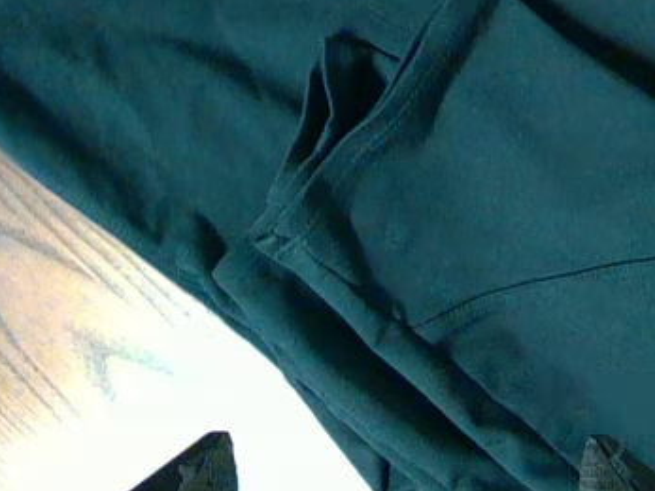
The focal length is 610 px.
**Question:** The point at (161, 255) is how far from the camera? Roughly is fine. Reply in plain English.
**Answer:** Approximately 298 millimeters.

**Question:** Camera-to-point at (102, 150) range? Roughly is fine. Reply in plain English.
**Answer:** About 308 millimeters.

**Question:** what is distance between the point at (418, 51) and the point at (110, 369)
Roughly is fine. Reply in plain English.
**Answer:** About 230 millimeters.

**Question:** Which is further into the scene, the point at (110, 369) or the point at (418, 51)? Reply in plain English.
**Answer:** The point at (110, 369) sits farther back.

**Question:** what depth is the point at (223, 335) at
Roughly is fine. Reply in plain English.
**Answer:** Around 298 millimeters.

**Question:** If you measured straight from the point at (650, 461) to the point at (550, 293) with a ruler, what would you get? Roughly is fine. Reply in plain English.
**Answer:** The distance is about 67 millimeters.

